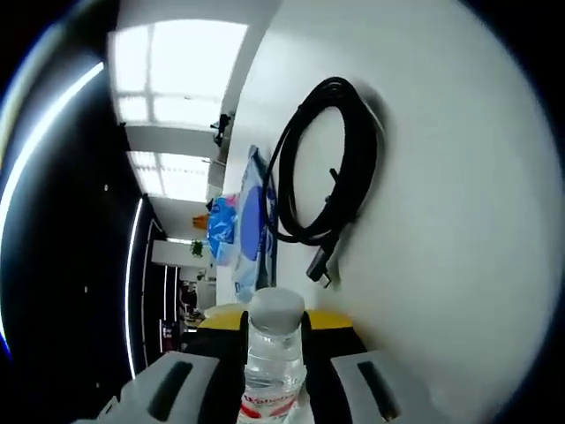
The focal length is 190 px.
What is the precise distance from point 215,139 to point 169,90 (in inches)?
42.75

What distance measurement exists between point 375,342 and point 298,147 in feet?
0.58

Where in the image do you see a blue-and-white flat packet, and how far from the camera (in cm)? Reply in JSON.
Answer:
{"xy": [253, 225], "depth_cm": 26.2}

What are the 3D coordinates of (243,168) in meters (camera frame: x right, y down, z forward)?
(-0.100, -0.156, 0.506)

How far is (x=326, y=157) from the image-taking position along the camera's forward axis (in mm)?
134

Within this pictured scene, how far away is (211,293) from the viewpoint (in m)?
2.57

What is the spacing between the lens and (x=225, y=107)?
7.032 feet

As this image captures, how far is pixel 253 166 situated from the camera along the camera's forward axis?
27.9 centimetres

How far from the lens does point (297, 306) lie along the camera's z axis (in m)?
0.10

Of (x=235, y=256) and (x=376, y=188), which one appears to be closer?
(x=376, y=188)

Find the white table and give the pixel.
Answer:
(459,221)

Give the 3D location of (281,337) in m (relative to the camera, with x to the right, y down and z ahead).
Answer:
(0.002, 0.070, 0.100)

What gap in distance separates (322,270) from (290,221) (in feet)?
0.20

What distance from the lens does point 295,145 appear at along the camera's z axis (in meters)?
0.18

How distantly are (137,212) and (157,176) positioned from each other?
1125 millimetres

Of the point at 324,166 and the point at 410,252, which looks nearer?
the point at 410,252

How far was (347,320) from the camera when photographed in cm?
9.1

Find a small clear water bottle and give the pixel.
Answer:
(272, 353)

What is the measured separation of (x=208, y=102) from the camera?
2070mm

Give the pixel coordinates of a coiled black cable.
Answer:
(327, 168)

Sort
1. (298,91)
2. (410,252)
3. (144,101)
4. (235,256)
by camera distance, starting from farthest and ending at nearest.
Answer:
(144,101)
(235,256)
(298,91)
(410,252)
